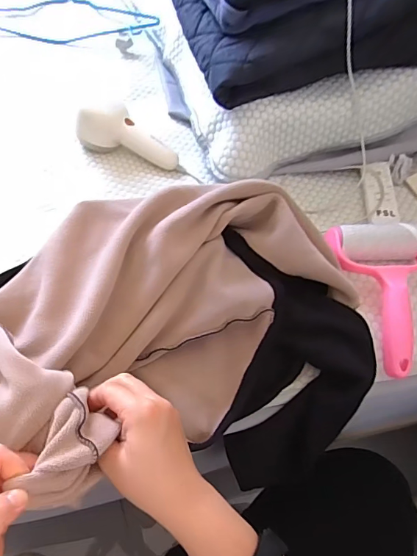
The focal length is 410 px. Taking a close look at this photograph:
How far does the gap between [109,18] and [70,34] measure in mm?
84

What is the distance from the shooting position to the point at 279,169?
26.74 inches

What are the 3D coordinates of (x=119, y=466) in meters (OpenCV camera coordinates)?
(-0.067, 0.144, 0.283)

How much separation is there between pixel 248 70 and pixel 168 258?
0.928ft

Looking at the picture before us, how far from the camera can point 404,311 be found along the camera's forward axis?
0.525 metres

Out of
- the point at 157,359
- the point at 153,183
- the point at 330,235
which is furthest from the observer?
the point at 153,183

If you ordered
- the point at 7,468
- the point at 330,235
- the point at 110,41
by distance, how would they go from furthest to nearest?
the point at 110,41, the point at 330,235, the point at 7,468

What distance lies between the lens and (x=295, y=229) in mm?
506

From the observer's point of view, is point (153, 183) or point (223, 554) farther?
point (153, 183)

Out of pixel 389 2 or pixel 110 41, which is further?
pixel 110 41

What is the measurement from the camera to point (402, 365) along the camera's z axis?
510 millimetres

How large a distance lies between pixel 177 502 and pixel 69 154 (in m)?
0.553

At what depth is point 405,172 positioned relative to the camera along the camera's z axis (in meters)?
0.700

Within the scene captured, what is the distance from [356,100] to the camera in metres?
0.657

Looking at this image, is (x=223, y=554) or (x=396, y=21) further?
(x=396, y=21)

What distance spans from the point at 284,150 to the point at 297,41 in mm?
120

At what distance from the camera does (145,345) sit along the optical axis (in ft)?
1.374

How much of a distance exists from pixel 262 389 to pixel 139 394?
0.183m

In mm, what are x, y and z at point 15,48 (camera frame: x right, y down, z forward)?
(-361, -403, 808)

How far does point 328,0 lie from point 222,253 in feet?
1.086

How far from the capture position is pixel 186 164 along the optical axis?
2.249 ft

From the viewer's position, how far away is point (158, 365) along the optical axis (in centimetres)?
43.7

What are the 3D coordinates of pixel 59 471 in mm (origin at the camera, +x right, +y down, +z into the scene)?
(-102, 134, 248)
